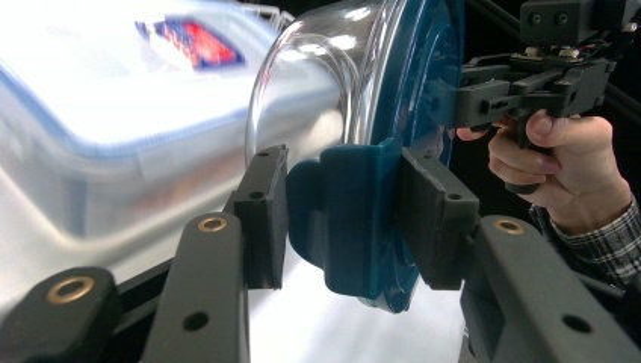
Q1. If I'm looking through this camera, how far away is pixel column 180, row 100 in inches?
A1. Close to 5.9 inches.

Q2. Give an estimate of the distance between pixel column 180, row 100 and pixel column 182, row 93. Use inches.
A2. Looks like 0.3 inches.

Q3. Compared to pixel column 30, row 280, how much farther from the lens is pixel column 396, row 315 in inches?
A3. Close to 7.3 inches.

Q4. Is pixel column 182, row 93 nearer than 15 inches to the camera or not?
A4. Yes

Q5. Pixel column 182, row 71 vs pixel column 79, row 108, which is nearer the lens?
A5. Pixel column 79, row 108, it seems.

